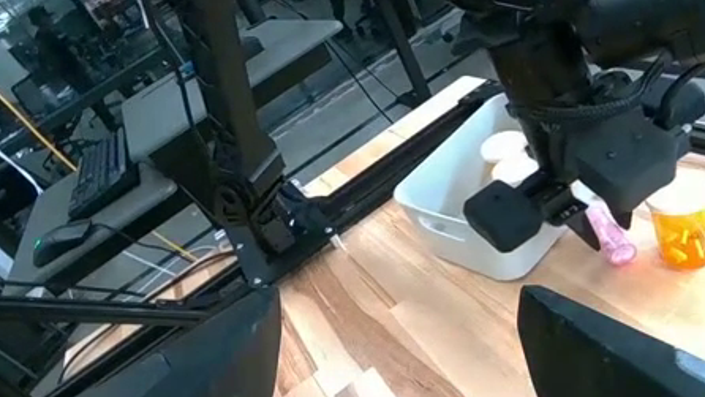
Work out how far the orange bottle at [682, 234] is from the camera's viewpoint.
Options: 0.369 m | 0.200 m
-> 0.369 m
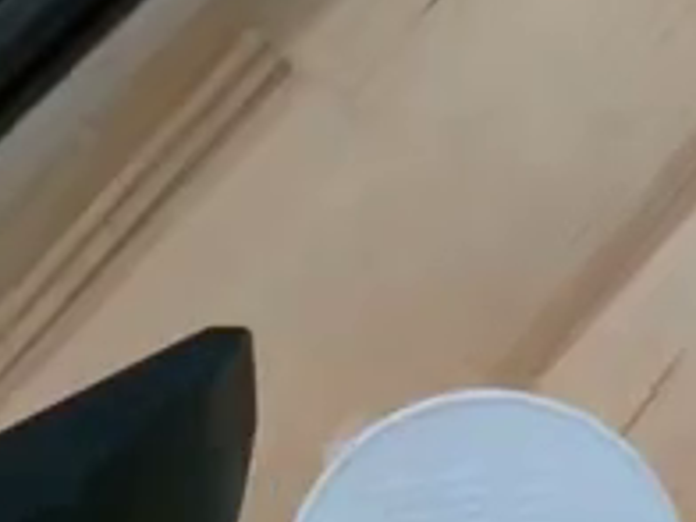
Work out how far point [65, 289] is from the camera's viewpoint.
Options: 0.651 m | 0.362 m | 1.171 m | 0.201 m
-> 0.201 m
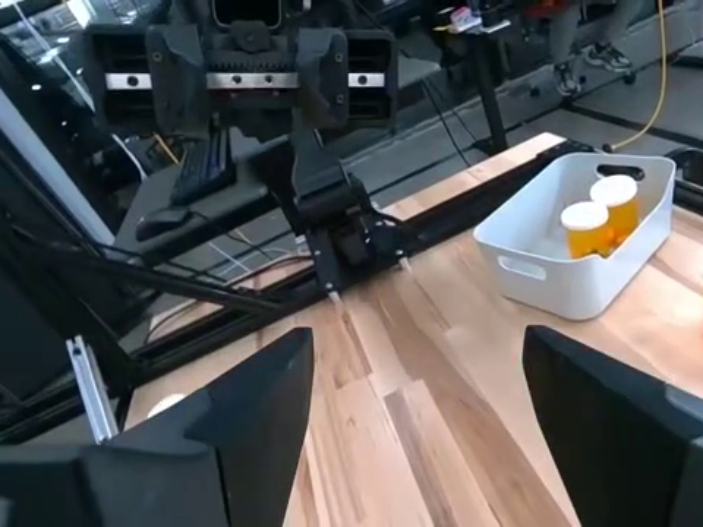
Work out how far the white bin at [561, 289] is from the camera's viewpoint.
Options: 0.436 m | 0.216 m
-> 0.436 m
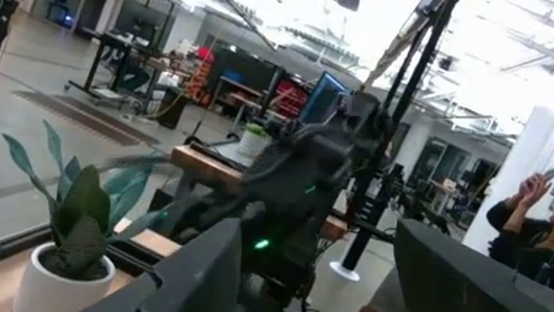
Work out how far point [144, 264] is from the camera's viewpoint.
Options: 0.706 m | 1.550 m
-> 0.706 m
